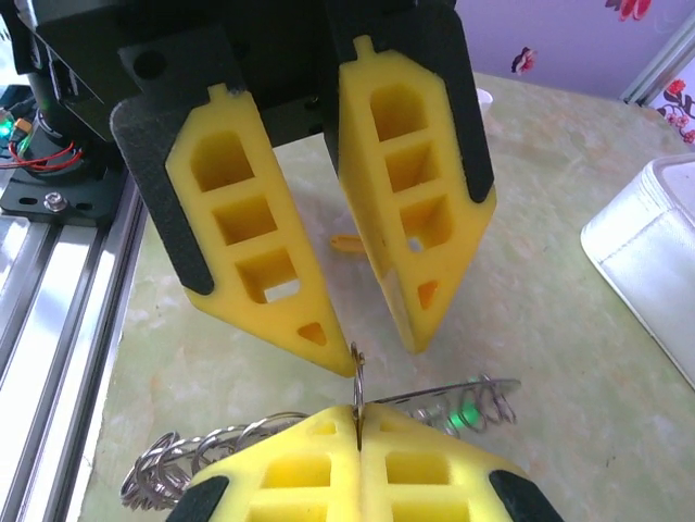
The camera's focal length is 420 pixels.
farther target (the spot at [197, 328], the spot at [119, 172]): spot at [119, 172]
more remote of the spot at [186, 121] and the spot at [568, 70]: spot at [568, 70]
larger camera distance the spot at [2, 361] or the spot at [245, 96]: spot at [2, 361]
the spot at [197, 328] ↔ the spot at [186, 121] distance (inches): 8.7
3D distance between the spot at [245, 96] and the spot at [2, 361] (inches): 10.0
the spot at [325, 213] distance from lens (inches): 14.4
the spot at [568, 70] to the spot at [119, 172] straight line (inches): 27.7
